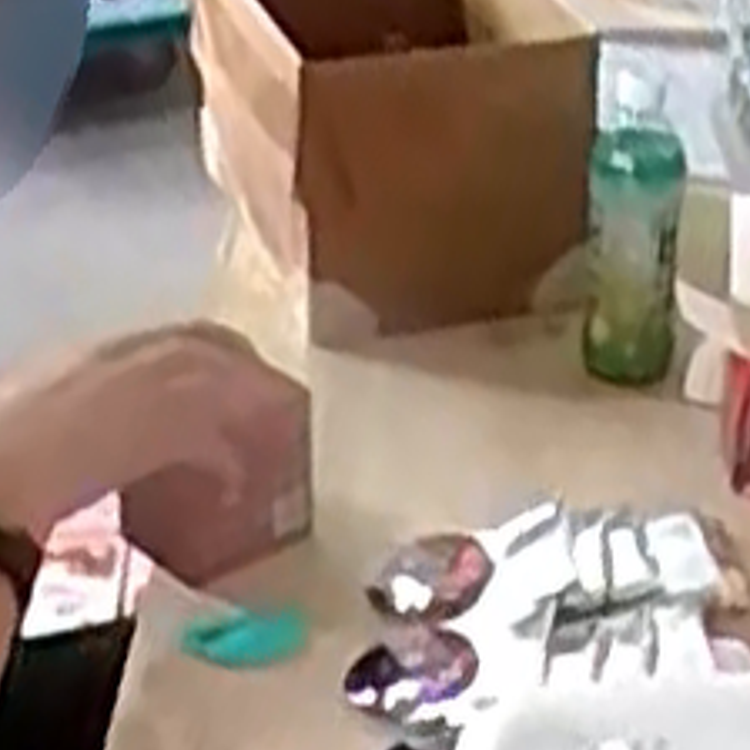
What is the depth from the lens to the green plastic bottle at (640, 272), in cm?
145.2
